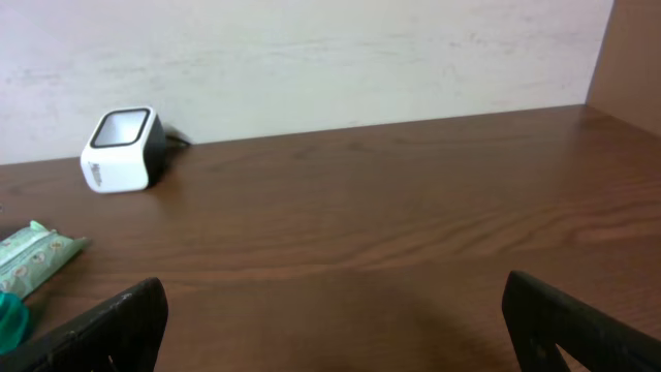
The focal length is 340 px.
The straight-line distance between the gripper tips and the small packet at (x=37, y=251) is 381 millimetres.
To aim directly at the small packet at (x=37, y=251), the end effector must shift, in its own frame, down.
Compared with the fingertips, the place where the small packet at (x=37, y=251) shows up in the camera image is higher.
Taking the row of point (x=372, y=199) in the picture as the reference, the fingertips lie below it.
